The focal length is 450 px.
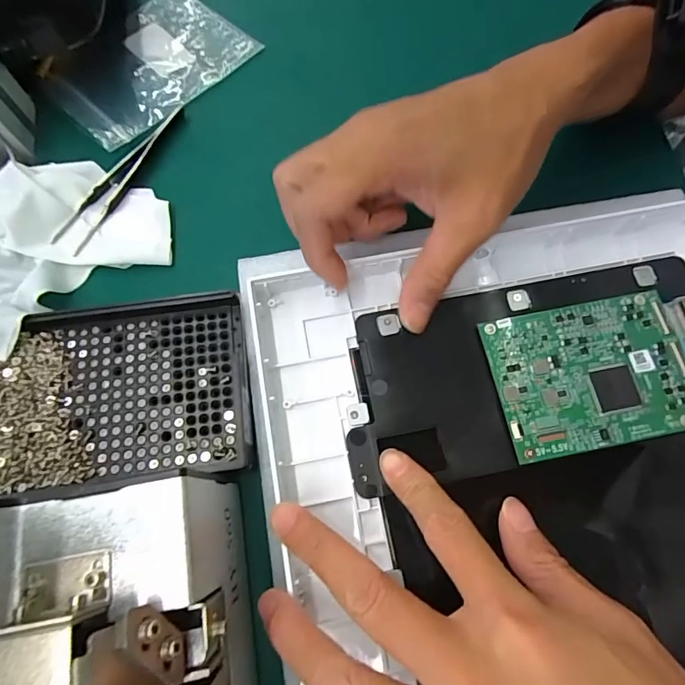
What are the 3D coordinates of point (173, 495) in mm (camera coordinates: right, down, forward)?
(-54, 49, 144)

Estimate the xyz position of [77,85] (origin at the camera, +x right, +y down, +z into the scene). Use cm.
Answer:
(-17.2, -16.6, 29.6)

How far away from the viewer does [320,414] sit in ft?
0.722

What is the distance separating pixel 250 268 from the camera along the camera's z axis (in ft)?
0.830

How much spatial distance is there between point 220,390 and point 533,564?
15.7 cm

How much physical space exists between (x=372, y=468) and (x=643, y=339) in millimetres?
148

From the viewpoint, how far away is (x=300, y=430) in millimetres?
218

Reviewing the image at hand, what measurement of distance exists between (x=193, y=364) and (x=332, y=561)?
11.8 cm

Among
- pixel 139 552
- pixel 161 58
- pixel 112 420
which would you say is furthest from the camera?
pixel 161 58

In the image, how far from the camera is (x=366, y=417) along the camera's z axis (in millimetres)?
216

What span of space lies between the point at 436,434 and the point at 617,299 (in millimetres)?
117

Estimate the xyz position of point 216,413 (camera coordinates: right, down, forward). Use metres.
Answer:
(-0.061, 0.035, 0.220)

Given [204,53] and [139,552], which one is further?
[204,53]

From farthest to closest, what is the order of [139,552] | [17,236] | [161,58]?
1. [161,58]
2. [17,236]
3. [139,552]

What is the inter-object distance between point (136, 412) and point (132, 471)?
0.091 feet

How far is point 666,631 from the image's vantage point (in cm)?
38.1

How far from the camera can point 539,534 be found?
0.602 feet

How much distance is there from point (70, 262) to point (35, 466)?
0.114m

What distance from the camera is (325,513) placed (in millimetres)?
206

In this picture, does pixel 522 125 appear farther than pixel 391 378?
No

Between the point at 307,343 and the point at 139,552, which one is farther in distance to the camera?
the point at 307,343

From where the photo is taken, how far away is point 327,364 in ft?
0.749

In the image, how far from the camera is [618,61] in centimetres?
21.3
